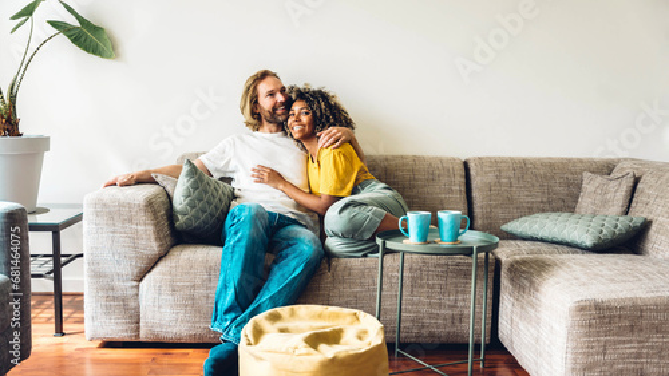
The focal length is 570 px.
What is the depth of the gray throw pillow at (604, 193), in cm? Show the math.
Opposite edges: (579, 193), (632, 193)
Real size: about 22.6 cm
Apparent size = 632 - 579 = 53 px
Depth = focal length * real size / apparent size = 570 * 22.6 / 53 = 243.1 cm
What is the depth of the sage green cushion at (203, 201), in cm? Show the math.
Opposite edges: (208, 175), (191, 238)
Real size: about 24.6 cm
Apparent size = sqrt((208 - 191)^2 + (238 - 175)^2) = 65 px
Depth = focal length * real size / apparent size = 570 * 24.6 / 65 = 215.7 cm
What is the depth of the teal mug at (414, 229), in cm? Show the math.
Opposite edges: (398, 225), (431, 225)
Real size: about 10.2 cm
Apparent size = 431 - 398 = 33 px
Depth = focal length * real size / apparent size = 570 * 10.2 / 33 = 176.2 cm
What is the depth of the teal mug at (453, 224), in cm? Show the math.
Opposite edges: (452, 210), (452, 243)
Real size: about 10.2 cm
Apparent size = 243 - 210 = 33 px
Depth = focal length * real size / apparent size = 570 * 10.2 / 33 = 176.2 cm
